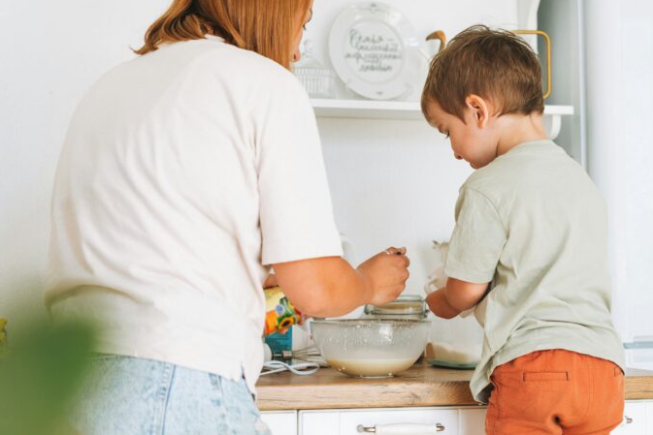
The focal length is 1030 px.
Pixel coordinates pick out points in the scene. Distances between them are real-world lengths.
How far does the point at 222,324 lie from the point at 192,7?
1.40 ft

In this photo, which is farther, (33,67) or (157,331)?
(33,67)

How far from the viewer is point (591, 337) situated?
1539mm

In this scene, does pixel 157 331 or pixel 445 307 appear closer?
pixel 157 331

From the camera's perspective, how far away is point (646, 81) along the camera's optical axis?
7.00ft

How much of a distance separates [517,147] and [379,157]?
0.67 metres

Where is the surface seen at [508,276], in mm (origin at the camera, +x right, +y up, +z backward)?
(278, -90, -1565)

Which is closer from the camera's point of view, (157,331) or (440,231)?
(157,331)

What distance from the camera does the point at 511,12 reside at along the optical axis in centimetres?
232

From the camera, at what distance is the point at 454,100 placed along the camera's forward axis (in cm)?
165

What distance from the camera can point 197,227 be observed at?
3.63 feet

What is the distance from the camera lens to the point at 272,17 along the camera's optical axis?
4.18 ft

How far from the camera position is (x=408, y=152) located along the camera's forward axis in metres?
2.26

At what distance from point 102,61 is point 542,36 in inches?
37.7

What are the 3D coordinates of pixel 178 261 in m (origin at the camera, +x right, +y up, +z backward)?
(-0.16, -0.05, -1.09)

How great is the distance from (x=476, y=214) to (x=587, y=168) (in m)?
0.68

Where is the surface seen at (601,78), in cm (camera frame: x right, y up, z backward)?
(57, 29, -213)

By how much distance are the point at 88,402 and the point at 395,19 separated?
201 centimetres

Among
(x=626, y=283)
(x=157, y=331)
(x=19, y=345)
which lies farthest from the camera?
(x=626, y=283)

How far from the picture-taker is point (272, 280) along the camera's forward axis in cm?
153

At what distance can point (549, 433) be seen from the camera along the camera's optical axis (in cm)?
153

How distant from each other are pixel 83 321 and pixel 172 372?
2.73 feet

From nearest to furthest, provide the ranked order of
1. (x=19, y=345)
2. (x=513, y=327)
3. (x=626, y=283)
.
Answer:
(x=19, y=345) → (x=513, y=327) → (x=626, y=283)
